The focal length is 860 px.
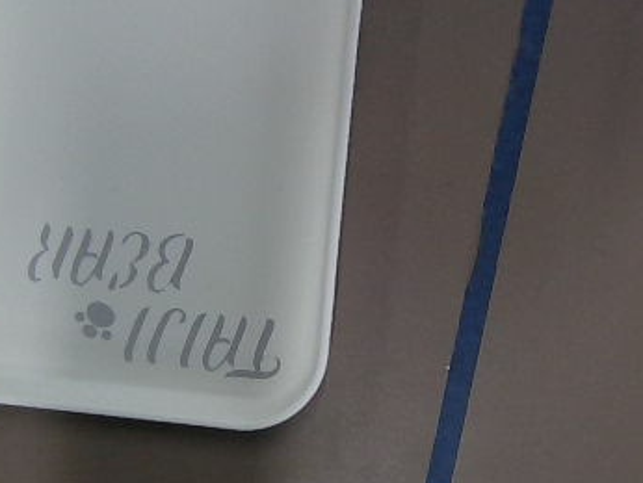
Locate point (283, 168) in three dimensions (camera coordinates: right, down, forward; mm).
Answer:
(-15, -29, 336)

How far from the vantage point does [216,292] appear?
1.126ft

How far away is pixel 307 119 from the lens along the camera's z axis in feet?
1.094

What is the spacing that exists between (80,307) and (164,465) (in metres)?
0.073

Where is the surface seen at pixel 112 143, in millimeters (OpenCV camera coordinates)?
(-82, -38, 343)

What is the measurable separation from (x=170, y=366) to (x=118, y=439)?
3.8cm

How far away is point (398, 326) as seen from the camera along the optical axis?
339 millimetres

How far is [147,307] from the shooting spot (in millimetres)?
347

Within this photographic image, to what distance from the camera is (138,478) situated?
35.5cm

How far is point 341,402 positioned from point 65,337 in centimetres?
11.4

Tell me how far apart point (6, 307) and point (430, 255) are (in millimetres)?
171

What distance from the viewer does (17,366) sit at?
35.3cm

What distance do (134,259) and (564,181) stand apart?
6.75 inches

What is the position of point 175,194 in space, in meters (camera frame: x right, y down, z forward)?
(-0.057, -0.019, 0.342)

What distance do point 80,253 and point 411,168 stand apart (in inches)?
5.34

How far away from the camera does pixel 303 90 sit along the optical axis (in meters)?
0.333

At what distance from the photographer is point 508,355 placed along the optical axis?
0.336 m

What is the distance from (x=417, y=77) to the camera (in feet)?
1.083
